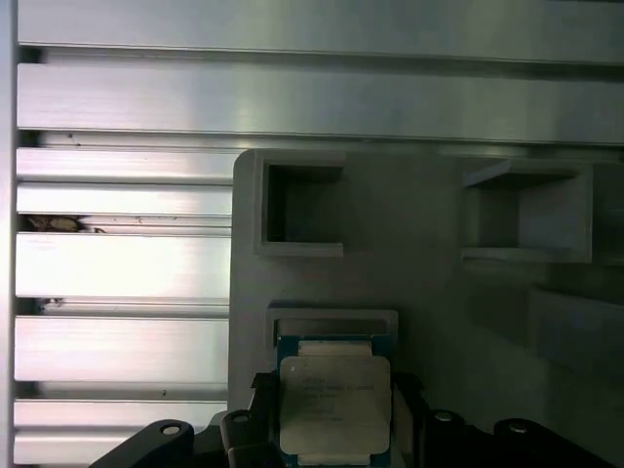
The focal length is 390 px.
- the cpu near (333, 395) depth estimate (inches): 6
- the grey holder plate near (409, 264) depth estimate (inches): 7
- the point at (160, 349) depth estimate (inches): 7
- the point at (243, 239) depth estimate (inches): 7
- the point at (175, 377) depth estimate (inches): 7
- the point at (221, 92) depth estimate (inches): 7
